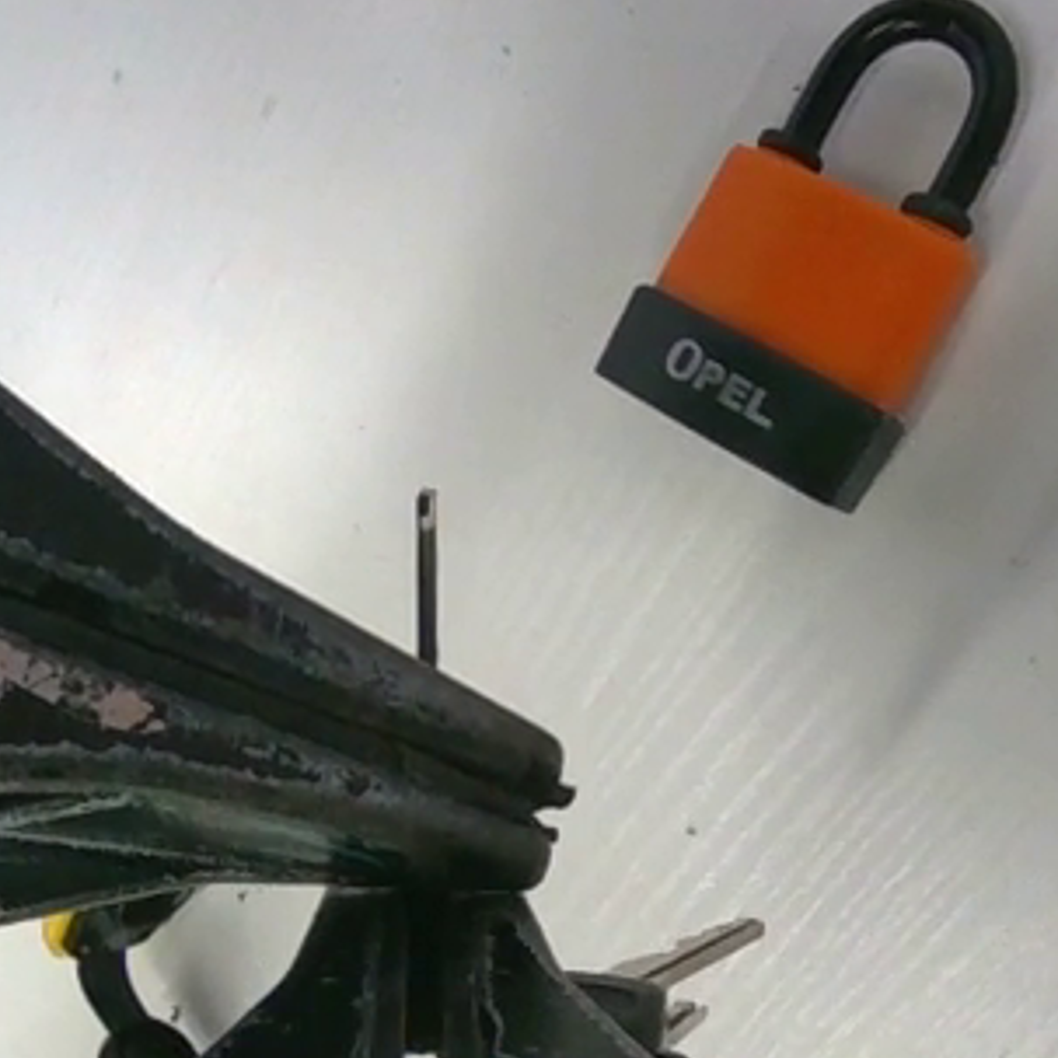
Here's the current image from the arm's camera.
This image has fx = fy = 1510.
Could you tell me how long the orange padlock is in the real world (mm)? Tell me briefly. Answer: The span of the orange padlock along its longest direction is 74 mm.
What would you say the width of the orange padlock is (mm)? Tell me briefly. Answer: The width across the orange padlock works out to 42 mm.
